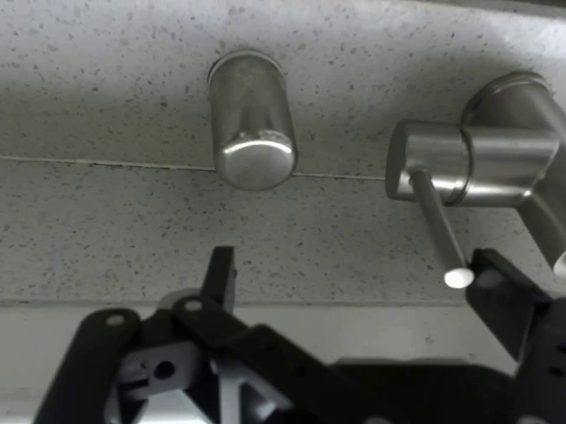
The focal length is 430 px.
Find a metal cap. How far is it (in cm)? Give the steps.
Location: (253, 123)
Opposite edges: (211, 123), (290, 117)
Span in pixels = √((290 − 211)² + (123 − 117)²) = 79 px
Physical span ≈ 4.1 cm
Distance = focal length × physical span / span in pixels = 430 × 4.1 / 79 = 22.3 cm
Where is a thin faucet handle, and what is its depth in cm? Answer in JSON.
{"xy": [440, 227], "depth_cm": 18.8}
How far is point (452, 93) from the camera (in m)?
0.270
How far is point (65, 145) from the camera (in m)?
0.277
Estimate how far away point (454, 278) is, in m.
0.161
